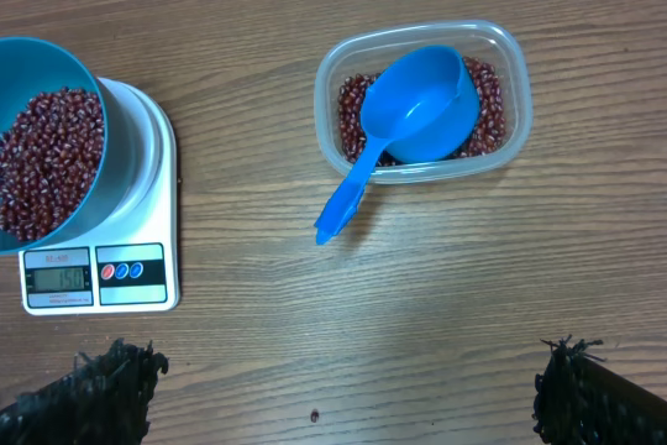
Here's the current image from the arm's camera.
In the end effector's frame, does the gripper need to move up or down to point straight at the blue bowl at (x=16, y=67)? For pointing at the blue bowl at (x=16, y=67), the required vertical shift in the end effector's frame is up.
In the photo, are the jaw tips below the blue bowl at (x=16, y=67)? Yes.
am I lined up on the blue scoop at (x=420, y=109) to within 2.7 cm no
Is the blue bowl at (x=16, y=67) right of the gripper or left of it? Left, that's it.
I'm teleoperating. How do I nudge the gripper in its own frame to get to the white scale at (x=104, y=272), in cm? Move 23.2 cm left, 12.6 cm down and 24.3 cm forward.
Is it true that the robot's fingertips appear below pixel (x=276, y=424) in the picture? No.
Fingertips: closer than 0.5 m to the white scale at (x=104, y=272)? yes
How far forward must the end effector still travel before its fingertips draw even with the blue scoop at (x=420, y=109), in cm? Looks like 28.1 cm.
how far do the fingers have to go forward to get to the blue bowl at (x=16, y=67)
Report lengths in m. 0.279 m forward.
